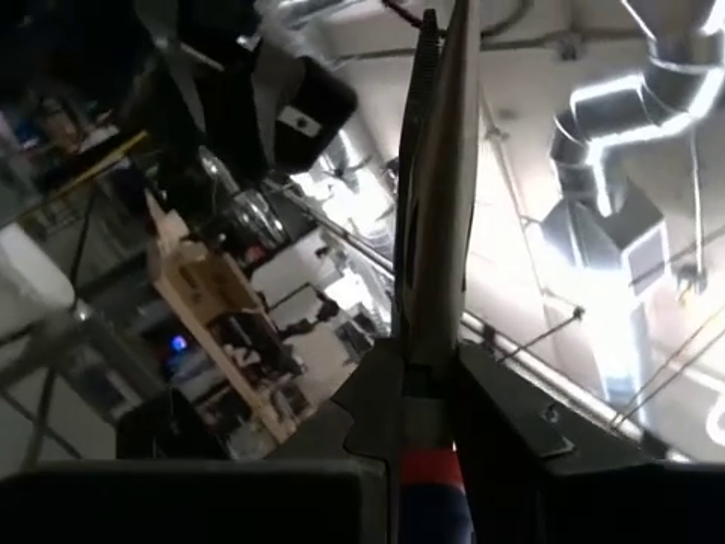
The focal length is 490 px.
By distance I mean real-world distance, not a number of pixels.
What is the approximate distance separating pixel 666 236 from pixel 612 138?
0.706m

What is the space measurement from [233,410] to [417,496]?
2921mm

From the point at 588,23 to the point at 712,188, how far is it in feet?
3.151

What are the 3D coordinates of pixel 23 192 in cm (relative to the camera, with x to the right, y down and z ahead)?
(-74.8, -17.5, 109.9)

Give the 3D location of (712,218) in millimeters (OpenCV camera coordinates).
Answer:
(1645, -252, 2233)

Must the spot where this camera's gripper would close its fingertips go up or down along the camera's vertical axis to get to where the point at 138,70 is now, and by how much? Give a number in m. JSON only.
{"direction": "up", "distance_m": 0.104}

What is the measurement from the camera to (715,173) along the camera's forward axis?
209.4cm

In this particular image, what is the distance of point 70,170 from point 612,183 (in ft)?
6.925

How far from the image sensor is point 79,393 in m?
2.284

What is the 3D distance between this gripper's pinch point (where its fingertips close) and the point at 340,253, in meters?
5.070

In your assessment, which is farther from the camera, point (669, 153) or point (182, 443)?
point (669, 153)

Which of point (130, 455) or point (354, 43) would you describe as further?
point (354, 43)

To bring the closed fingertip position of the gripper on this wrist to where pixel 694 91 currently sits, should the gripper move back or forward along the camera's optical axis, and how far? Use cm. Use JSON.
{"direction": "forward", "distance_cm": 147.9}

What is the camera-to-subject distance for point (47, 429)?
8.678 ft

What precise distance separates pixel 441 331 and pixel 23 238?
8.245 ft

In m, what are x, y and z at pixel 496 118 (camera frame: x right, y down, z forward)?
(0.896, -1.025, 3.250)

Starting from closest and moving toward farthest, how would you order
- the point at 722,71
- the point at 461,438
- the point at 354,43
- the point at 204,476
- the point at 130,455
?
1. the point at 204,476
2. the point at 461,438
3. the point at 130,455
4. the point at 722,71
5. the point at 354,43

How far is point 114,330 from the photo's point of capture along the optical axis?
86.89 inches

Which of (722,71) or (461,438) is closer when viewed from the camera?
(461,438)

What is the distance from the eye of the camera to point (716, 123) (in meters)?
1.961

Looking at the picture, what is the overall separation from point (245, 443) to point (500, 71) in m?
2.647

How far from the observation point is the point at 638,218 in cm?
223.0

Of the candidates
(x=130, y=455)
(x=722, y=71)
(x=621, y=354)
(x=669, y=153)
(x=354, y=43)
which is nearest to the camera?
(x=130, y=455)

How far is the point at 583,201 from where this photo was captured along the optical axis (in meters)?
2.294

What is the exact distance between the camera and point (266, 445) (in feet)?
8.718

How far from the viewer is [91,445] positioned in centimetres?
296.3

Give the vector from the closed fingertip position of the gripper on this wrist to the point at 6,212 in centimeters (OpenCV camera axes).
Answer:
(-69.6, -13.3, 84.6)
